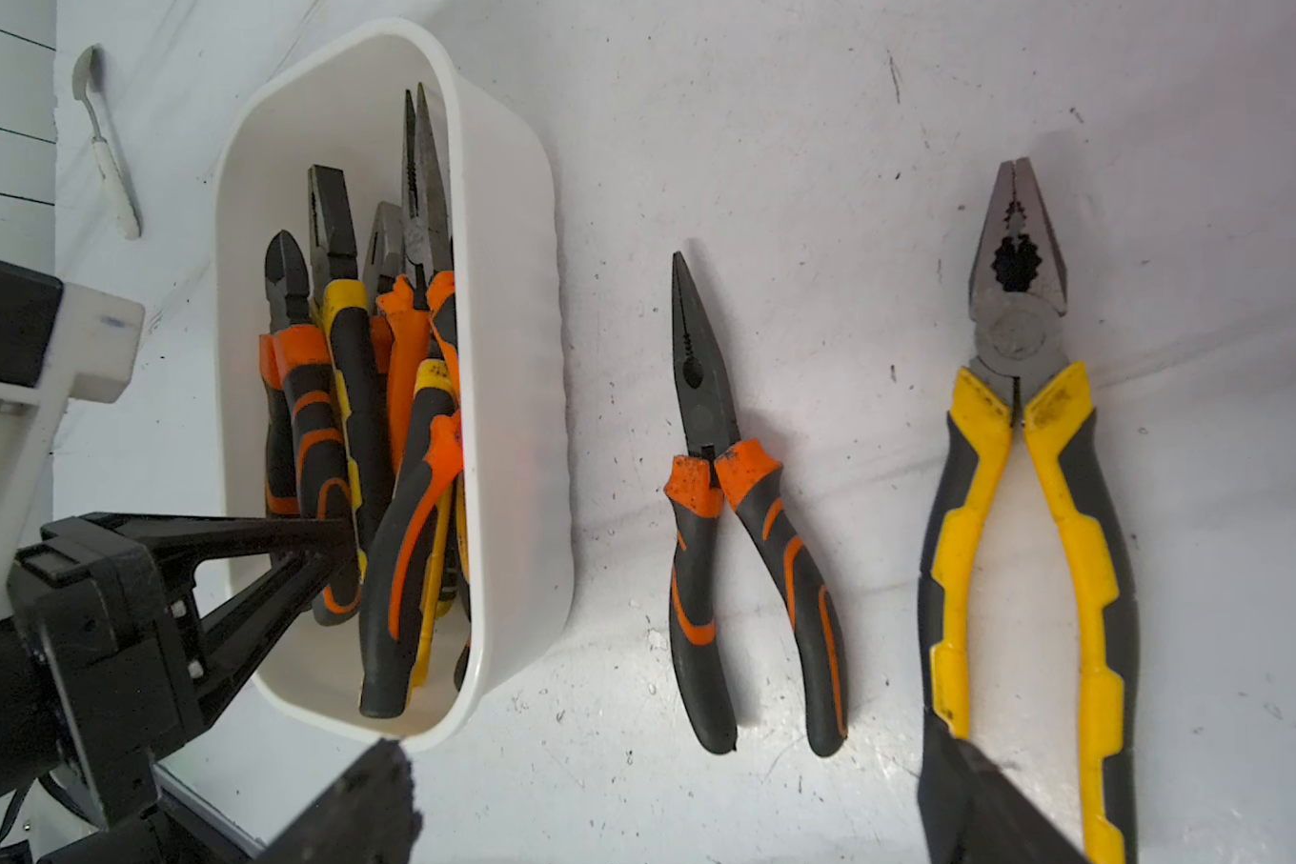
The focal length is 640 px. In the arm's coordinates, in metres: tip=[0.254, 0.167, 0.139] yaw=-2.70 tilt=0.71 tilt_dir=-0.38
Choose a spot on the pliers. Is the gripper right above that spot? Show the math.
Pliers: at (1017, 381)
Spot straight below the gripper: (872, 596)
Gap right in the picture ~ 0.042 m
Gap up in the picture ~ 0.062 m
Picture right, in the arm's axes = (cos(yaw), sin(yaw)) = (cos(-2.70), sin(-2.70)) = (-0.904, -0.427)
Picture up, in the arm's axes = (-sin(yaw), cos(yaw)) = (0.427, -0.904)
Move = gap right * picture right + gap up * picture up = 0.042 * (-0.904, -0.427) + 0.062 * (0.427, -0.904) = (-0.011, -0.074) m
New position = tip + move = (0.254, 0.167) + (-0.011, -0.074) = (0.243, 0.093) m
Length of the move = sqrt((-0.011)**2 + (-0.074)**2) = 0.075 m
Lined up (within 0.02 m)? 0.075 >= 0.02, so no
